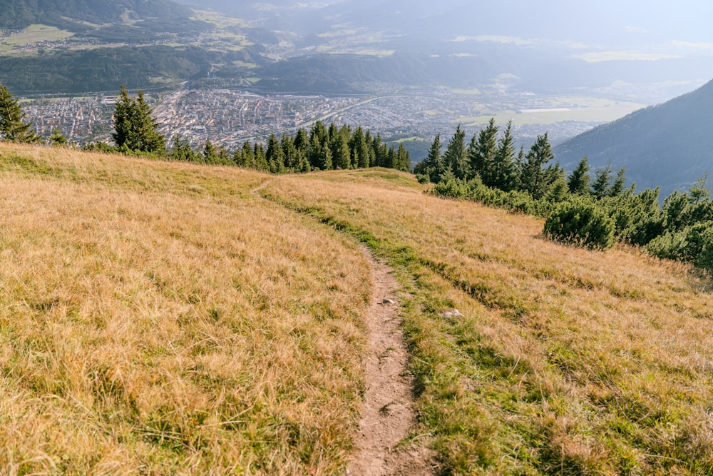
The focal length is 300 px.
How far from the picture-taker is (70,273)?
570cm

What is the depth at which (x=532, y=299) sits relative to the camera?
834 cm

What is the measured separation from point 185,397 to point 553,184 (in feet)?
196

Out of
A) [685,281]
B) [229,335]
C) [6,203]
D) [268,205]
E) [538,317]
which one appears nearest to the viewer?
[229,335]

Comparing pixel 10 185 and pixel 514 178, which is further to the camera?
pixel 514 178

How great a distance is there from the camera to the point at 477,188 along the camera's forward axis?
35.4m

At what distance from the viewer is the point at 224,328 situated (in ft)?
17.5

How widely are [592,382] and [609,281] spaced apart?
267 inches

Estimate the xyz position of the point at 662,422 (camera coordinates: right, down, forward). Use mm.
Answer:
(4516, 2713, 4367)

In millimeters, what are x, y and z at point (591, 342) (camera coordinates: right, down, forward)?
(4958, 2212, 6250)

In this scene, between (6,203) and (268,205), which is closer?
(6,203)

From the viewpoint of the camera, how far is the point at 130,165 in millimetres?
19766

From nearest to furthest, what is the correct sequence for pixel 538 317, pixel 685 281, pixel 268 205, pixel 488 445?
1. pixel 488 445
2. pixel 538 317
3. pixel 685 281
4. pixel 268 205

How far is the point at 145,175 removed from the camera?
1892 cm

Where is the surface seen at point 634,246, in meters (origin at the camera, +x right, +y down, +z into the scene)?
(16.01, 0.49, 17.03)

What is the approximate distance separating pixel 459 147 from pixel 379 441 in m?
77.0

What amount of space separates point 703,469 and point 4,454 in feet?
24.5

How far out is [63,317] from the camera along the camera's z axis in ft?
14.6

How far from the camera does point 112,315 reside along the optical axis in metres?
4.80

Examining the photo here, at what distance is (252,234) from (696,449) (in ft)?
36.4

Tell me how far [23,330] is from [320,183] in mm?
24792

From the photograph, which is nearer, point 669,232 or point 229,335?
point 229,335

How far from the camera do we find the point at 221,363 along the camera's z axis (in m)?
4.45
